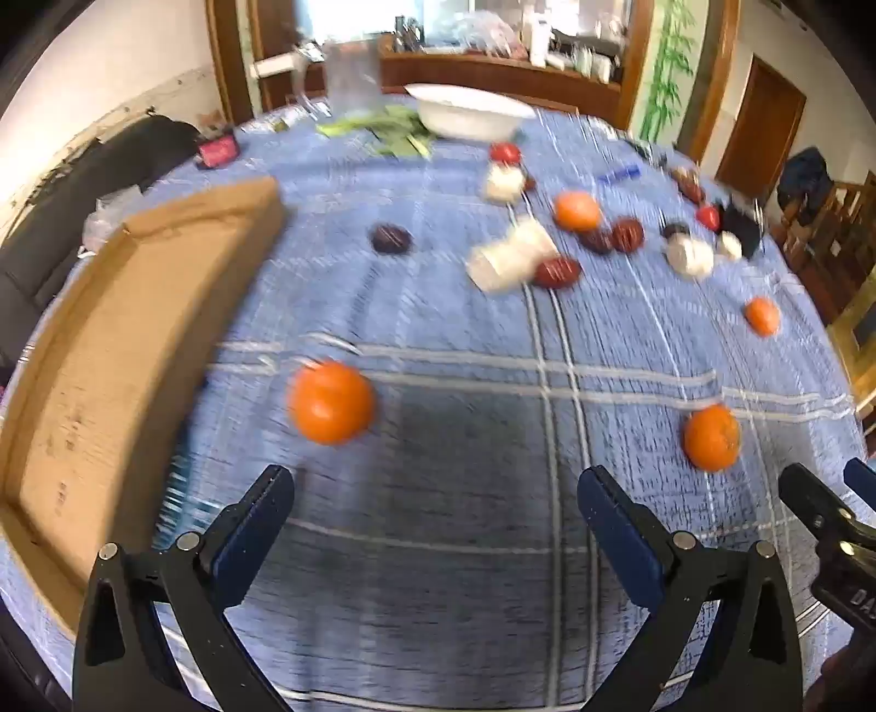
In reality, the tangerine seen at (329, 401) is 34 mm wide.
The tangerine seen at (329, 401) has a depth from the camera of 117 mm.
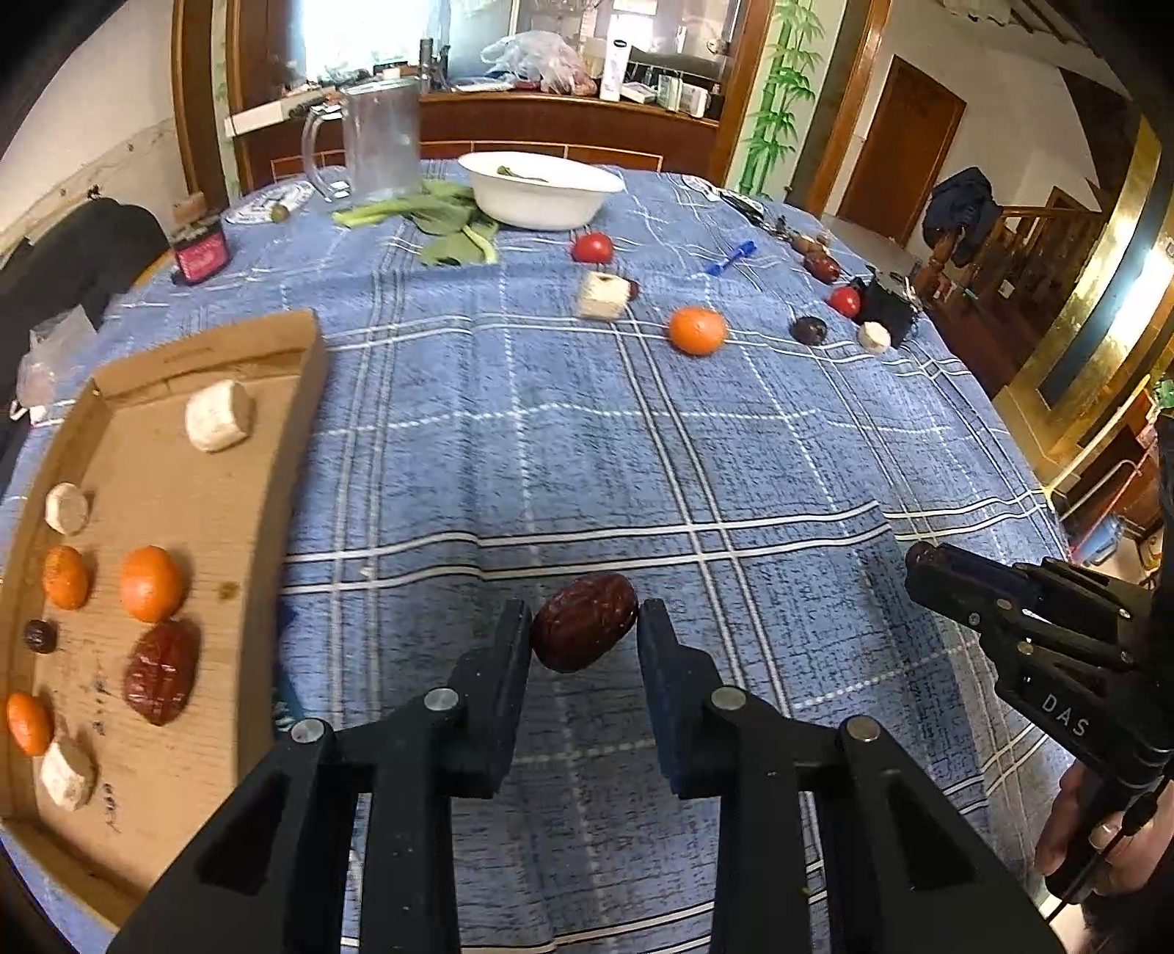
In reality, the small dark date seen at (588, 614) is 20 mm wide.
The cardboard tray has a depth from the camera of 161 mm.
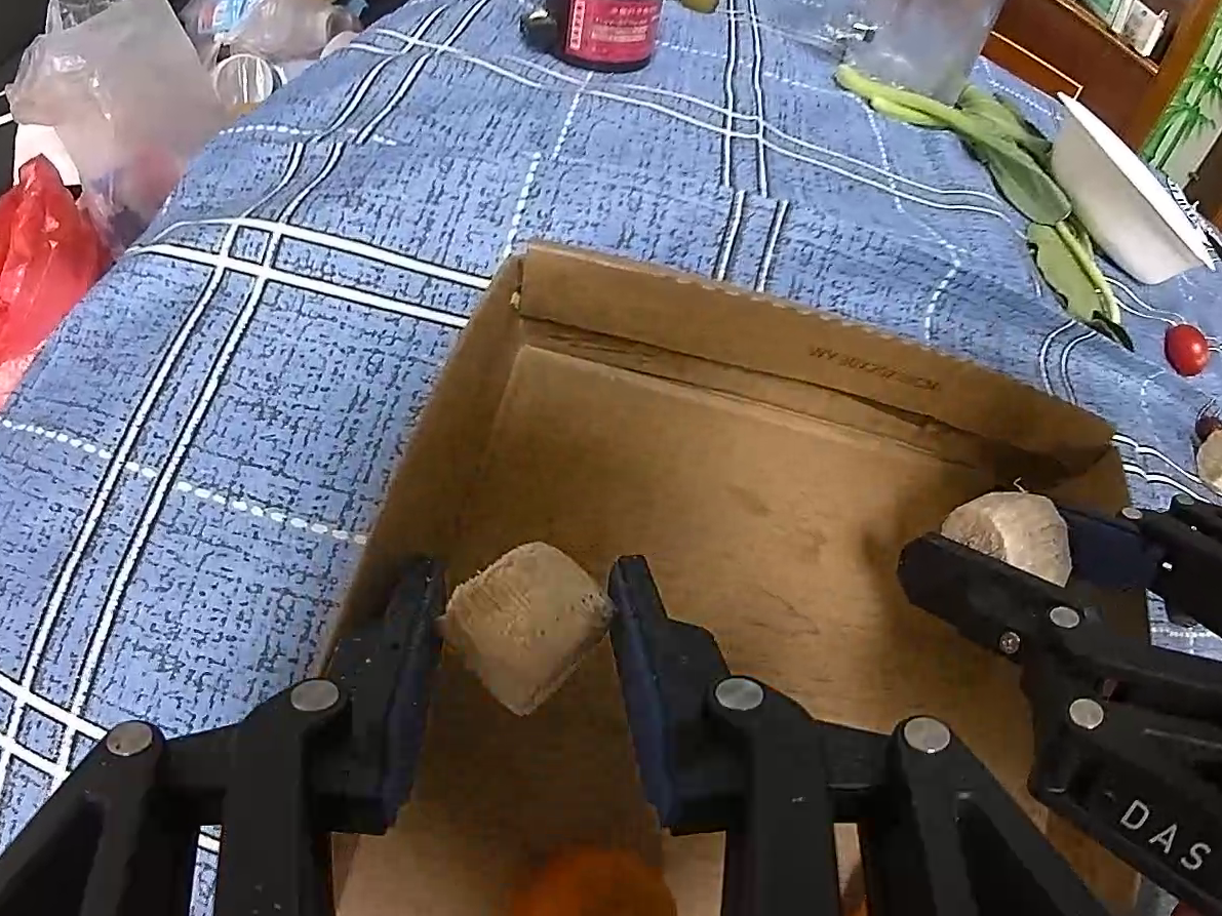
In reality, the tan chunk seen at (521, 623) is 25 mm wide.
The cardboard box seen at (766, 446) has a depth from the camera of 168 mm.
